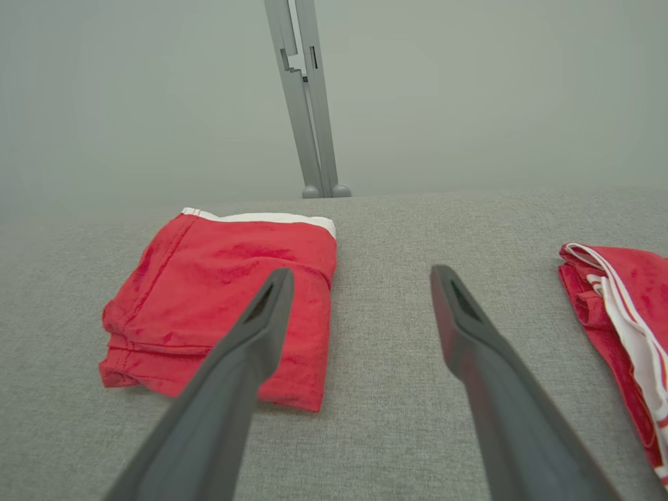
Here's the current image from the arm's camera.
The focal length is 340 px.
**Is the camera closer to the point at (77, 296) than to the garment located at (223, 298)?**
No

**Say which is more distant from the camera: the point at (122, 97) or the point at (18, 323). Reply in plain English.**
It's the point at (122, 97).

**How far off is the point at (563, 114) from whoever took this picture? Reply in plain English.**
Close to 587mm.

